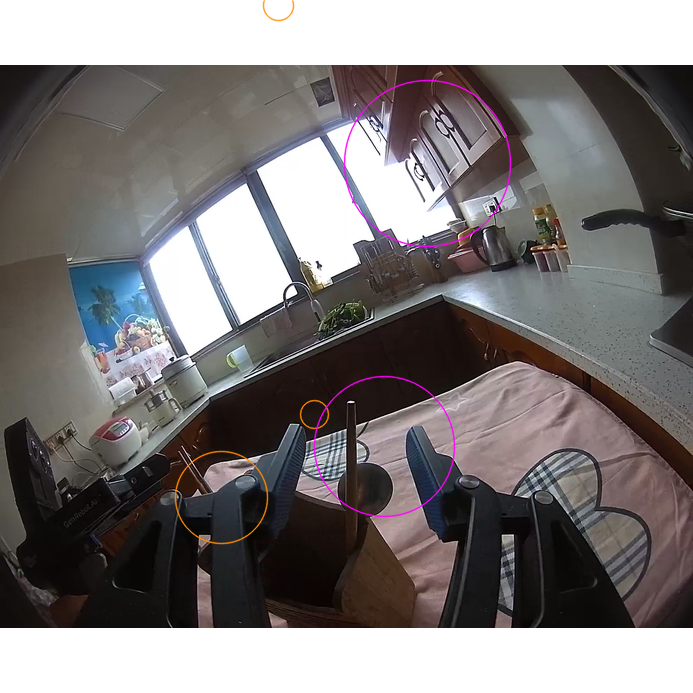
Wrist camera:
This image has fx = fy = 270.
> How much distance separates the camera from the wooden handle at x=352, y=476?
The wooden handle at x=352, y=476 sits about 139 millimetres away.
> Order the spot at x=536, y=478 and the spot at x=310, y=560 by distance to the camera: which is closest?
The spot at x=310, y=560 is closest.
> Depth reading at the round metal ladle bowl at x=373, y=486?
About 156 millimetres from the camera.
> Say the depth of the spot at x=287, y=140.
Depth: 1504 millimetres.
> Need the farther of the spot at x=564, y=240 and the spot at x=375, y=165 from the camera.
The spot at x=375, y=165, it's more distant.
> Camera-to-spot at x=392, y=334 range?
Approximately 1248 millimetres.
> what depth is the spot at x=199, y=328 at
It's 2130 millimetres away.
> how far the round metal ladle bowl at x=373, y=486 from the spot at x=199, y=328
Looks like 2451 millimetres.
